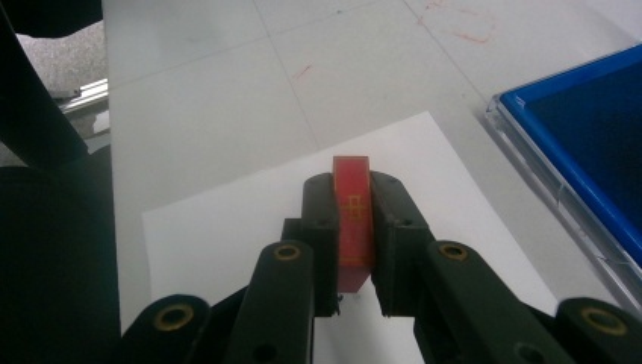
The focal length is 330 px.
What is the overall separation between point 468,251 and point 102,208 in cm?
19.9

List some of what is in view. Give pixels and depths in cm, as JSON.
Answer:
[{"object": "small red block", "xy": [352, 220], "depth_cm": 9.1}]

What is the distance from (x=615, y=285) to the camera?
12.7cm

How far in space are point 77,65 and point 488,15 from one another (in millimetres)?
1413

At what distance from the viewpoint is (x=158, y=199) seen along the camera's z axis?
0.166 m

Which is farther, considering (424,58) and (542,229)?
(424,58)

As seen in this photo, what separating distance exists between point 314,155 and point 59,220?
140 millimetres

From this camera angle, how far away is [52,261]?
0.515ft

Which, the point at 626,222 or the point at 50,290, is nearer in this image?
the point at 626,222

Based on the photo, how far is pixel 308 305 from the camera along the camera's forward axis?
5.6cm

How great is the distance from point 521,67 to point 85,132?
119.5cm

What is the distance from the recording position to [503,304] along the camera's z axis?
5.5 cm

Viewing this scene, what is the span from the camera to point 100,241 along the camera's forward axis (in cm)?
16.9

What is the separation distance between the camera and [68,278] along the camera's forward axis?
6.03 inches

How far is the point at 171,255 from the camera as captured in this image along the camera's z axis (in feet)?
0.484

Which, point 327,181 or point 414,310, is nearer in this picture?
point 414,310

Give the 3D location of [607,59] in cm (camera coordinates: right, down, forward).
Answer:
(13.9, -5.9, 15.8)

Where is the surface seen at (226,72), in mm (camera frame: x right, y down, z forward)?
(-58, -67, 202)
